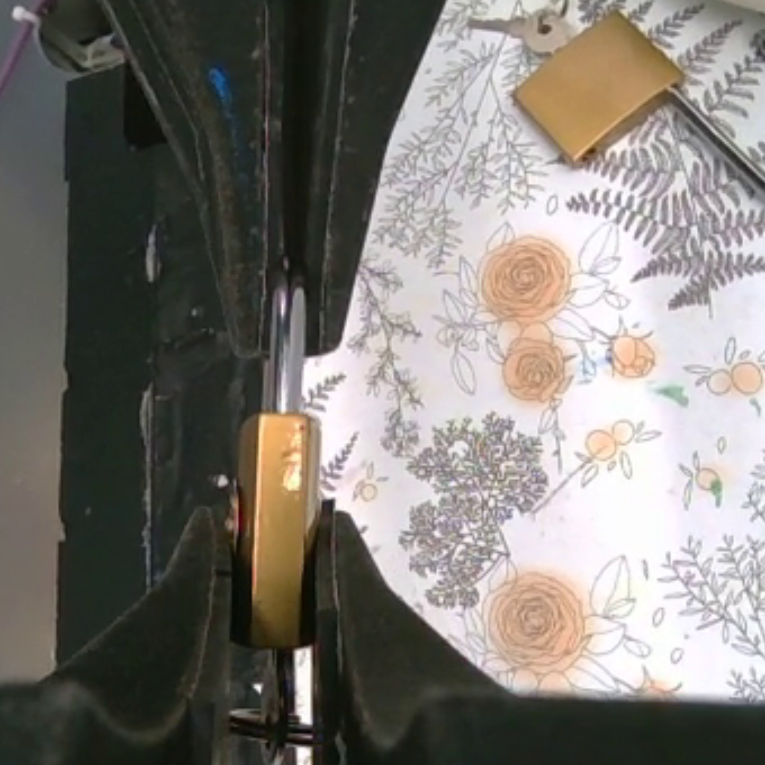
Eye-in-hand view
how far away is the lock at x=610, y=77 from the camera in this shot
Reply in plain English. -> It's about 0.373 m away.
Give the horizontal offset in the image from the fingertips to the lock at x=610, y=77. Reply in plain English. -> Around 0.137 m to the right.
